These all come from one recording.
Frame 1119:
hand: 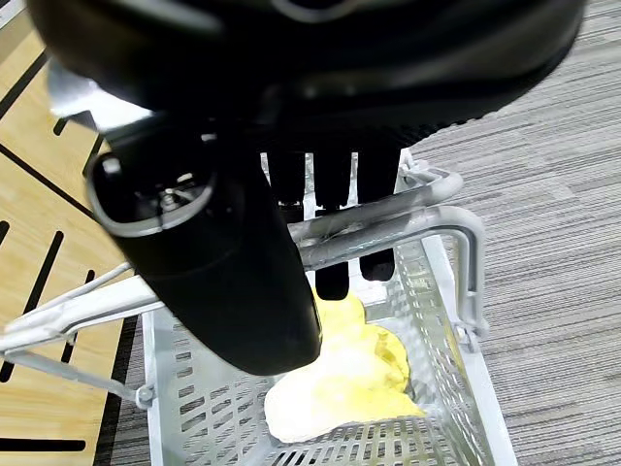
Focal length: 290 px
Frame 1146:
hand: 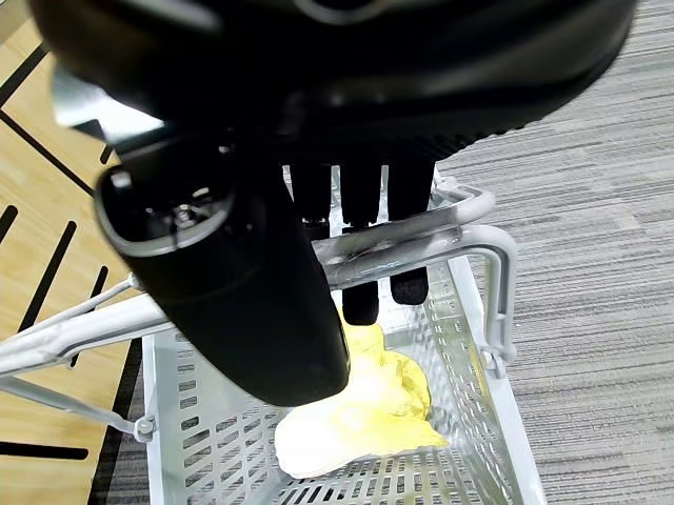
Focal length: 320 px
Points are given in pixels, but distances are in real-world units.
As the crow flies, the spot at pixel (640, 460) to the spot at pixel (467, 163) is seven hundred eight millimetres.
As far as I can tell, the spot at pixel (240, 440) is three hundred twenty-three millimetres from the camera.
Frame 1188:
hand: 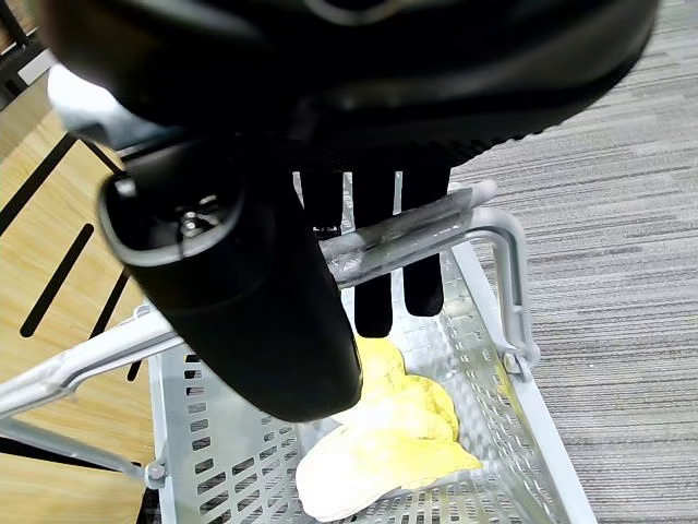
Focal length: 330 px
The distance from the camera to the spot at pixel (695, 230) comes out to six hundred fifty-three millimetres.
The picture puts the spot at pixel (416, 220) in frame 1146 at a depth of one hundred four millimetres.
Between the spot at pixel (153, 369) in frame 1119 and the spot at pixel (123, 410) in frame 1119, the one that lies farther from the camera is the spot at pixel (123, 410) in frame 1119.
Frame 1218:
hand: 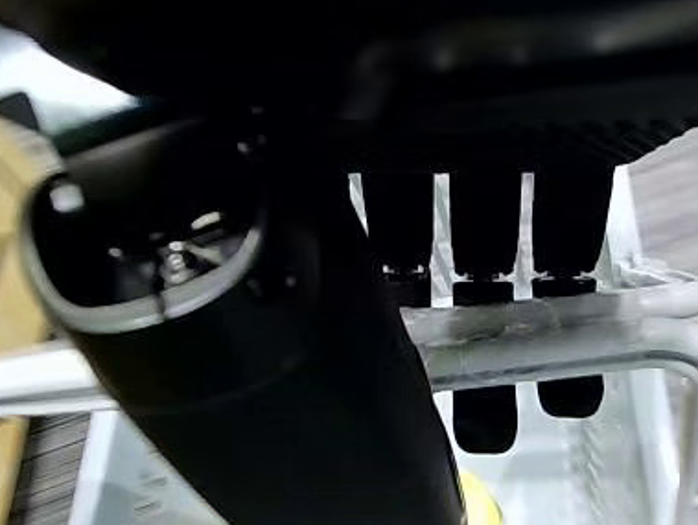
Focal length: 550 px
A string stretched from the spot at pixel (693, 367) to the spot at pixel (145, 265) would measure ninety-five millimetres.
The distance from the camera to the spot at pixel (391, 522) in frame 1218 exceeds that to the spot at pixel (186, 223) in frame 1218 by twenty-one millimetres.
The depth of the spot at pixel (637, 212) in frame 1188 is seven hundred twelve millimetres.
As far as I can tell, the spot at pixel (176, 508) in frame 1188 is two hundred fifty-three millimetres from the camera.
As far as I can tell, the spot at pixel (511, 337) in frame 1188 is one hundred sixty-seven millimetres from the camera.
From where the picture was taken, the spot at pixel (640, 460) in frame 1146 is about four hundred sixty-three millimetres away.
